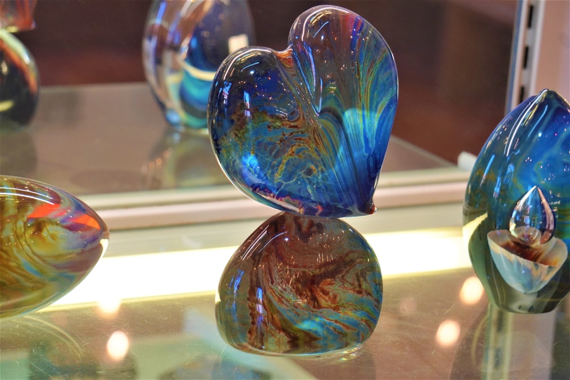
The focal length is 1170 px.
Question: I'm about to grab the blue heart-shaped glass sculpture at pixel (307, 115). How wide is it? In mm, please. Reply in plain English.
Answer: Around 121 mm, I'd say.

Question: Between the teardrop glass detail at pixel (532, 219) and the blue heart-shaped glass sculpture at pixel (307, 115), how far is it? In mm, please. Reply in plain English.
Answer: They're about 149 mm apart.

Question: What's the minimum gripper opening that fits around the teardrop glass detail at pixel (532, 219)? In mm, please. Reply in plain English.
Answer: Maybe 26 mm.

Question: Estimate how far from the lens the teardrop glass detail at pixel (532, 219) is. In mm, please. Reply in plain English.
Answer: The teardrop glass detail at pixel (532, 219) sits about 695 mm away.

